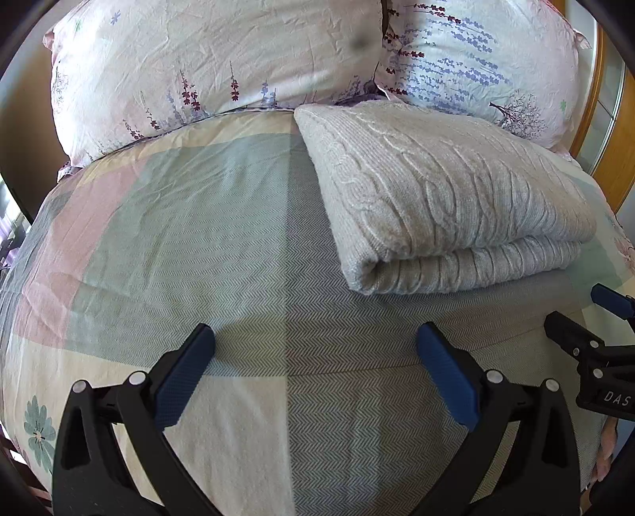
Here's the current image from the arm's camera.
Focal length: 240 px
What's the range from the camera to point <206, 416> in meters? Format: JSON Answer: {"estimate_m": 0.077}
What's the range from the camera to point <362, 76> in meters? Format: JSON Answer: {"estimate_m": 0.235}
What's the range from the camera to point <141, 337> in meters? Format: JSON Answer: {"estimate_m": 0.096}
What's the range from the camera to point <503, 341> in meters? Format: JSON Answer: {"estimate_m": 0.099}
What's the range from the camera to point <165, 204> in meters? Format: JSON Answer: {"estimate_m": 0.161}
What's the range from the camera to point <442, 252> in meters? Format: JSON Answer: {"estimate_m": 0.108}
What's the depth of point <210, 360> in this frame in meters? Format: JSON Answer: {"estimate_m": 0.094}
